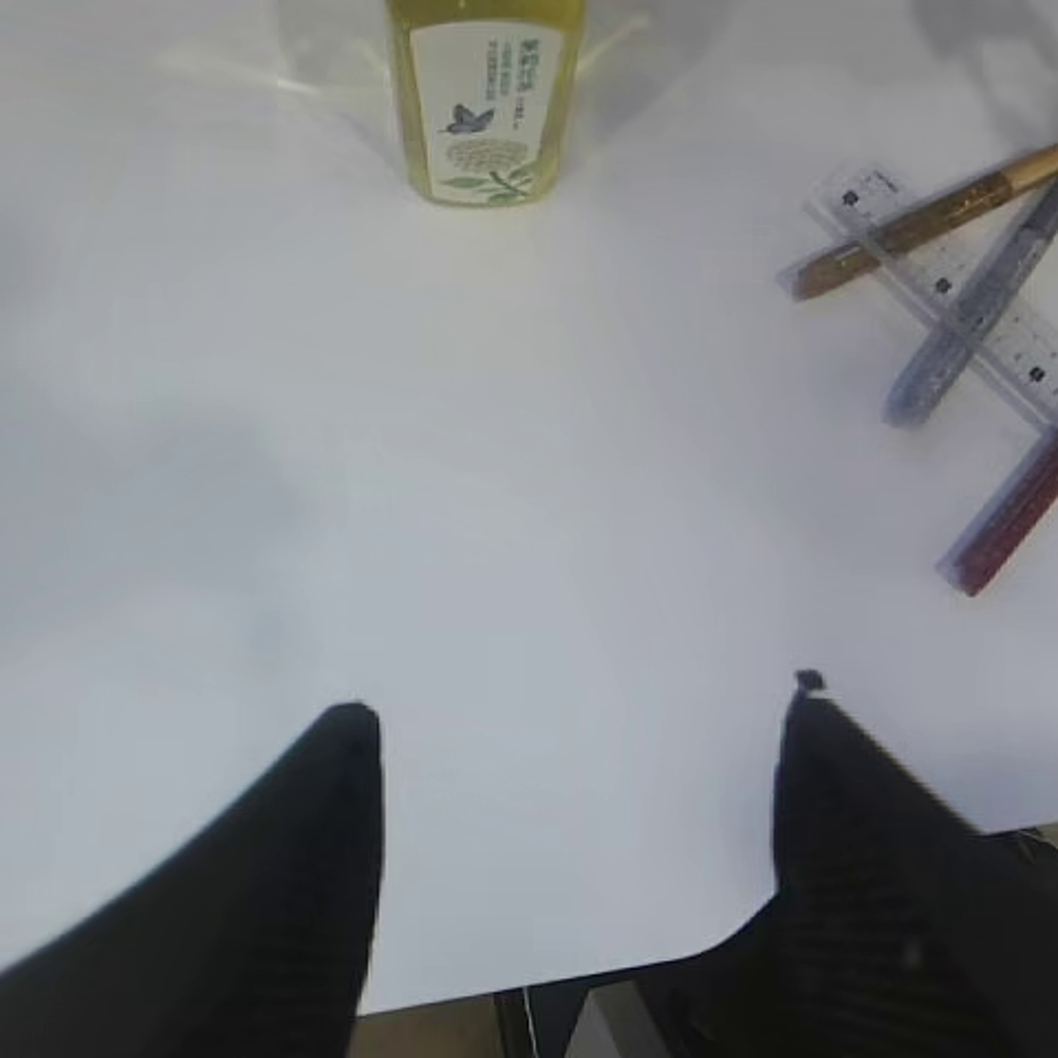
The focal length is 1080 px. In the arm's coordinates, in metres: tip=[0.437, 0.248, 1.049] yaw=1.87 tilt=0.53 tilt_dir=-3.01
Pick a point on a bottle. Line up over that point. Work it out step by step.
Bottle: pixel (483, 67)
Going straight down, the gripper lands at: (494, 697)
Error right in the image ~ -0.010 m
Error up in the image ~ 0.189 m
Image right, in the arm's axes = (cos(yaw), sin(yaw)) = (cos(1.87), sin(1.87)) = (-0.295, 0.956)
Image up, in the arm's axes = (-sin(yaw), cos(yaw)) = (-0.956, -0.295)
Move = error right * image right + error up * image up = -0.010 * (-0.295, 0.956) + 0.189 * (-0.956, -0.295) = (-0.178, -0.065) m
New position = tip + move = (0.437, 0.248) + (-0.178, -0.065) = (0.259, 0.183) m
Distance to move = sqrt((-0.178)**2 + (-0.065)**2) = 0.189 m
Lined up to begin with (within 0.02 m)? 0.189 >= 0.02, so no
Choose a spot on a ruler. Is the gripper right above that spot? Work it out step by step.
Ruler: pixel (1028, 362)
Going straight down, the gripper lands at: (494, 697)
Error right in the image ~ 0.214 m
Error up in the image ~ 0.135 m
Image right, in the arm's axes = (cos(yaw), sin(yaw)) = (cos(1.87), sin(1.87)) = (-0.295, 0.956)
Image up, in the arm's axes = (-sin(yaw), cos(yaw)) = (-0.956, -0.295)
Move = error right * image right + error up * image up = 0.214 * (-0.295, 0.956) + 0.135 * (-0.956, -0.295) = (-0.192, 0.165) m
New position = tip + move = (0.437, 0.248) + (-0.192, 0.165) = (0.245, 0.413) m
Distance to move = sqrt((-0.192)**2 + 0.165**2) = 0.253 m
Lined up (within 0.02 m)? 0.253 >= 0.02, so no
